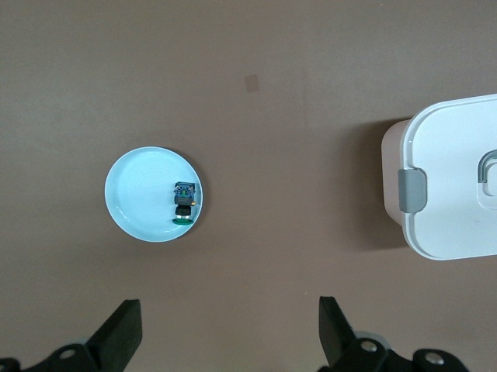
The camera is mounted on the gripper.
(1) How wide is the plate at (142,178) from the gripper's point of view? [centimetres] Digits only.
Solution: 18.5
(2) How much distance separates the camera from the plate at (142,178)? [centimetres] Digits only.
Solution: 57.8
